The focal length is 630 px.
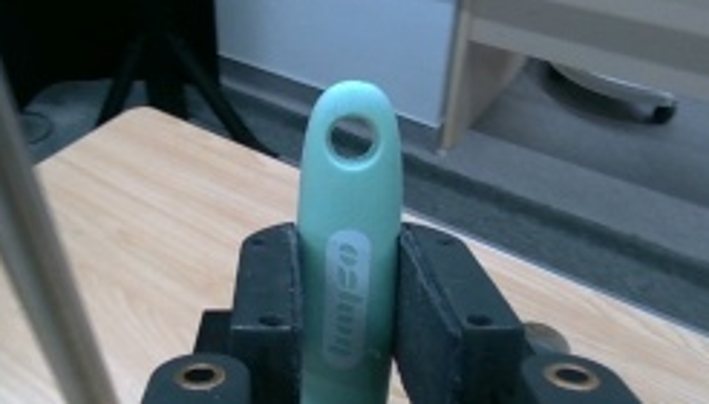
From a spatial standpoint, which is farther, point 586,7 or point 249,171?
point 586,7

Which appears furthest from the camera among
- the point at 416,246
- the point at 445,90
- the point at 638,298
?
the point at 445,90

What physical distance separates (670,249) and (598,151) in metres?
0.375

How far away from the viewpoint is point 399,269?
0.103 meters

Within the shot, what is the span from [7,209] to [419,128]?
62.55 inches

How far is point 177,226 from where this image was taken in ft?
1.986

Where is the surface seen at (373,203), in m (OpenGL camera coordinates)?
(0.003, 0.000, -0.097)

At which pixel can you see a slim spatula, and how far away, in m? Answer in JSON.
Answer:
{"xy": [347, 324], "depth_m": 0.104}

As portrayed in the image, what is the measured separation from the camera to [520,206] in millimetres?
1565

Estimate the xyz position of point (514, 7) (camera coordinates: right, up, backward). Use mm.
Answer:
(347, 426, -1444)

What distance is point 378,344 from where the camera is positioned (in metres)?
0.108

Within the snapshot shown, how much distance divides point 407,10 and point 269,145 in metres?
0.510

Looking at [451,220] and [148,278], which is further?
[451,220]

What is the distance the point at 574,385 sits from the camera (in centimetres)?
7.0

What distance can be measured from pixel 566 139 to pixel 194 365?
182.3 cm

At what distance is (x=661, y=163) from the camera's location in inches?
67.67

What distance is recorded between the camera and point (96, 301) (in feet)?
1.730

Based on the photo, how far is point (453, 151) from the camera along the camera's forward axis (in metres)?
1.732
